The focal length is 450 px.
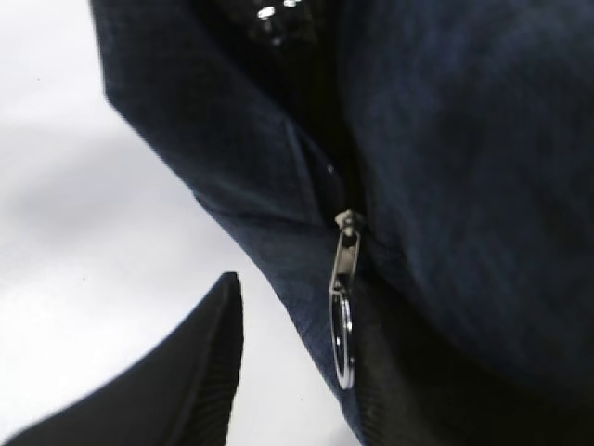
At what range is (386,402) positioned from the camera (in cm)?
8.3

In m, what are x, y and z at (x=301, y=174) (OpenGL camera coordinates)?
(0.000, 0.007, -0.104)

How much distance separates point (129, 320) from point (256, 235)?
99 millimetres

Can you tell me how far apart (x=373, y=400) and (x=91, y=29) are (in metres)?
0.342

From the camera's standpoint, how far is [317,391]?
16.7cm

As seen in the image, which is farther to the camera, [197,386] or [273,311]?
[273,311]

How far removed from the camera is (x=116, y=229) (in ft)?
0.747

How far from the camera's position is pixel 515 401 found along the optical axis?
66 mm

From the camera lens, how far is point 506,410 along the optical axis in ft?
0.207

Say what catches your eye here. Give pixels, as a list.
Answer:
- zipper ring (341, 339)

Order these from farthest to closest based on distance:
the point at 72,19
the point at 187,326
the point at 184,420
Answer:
1. the point at 72,19
2. the point at 187,326
3. the point at 184,420

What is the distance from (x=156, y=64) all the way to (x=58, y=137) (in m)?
0.227

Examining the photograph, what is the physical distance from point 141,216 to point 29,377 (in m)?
0.084

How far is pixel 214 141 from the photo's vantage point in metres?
0.097

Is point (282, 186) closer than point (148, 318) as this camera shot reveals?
Yes

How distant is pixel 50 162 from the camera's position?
0.264 metres

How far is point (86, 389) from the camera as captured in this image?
0.184m

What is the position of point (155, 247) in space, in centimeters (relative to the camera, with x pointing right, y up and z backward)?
(-6.8, -2.0, -21.7)
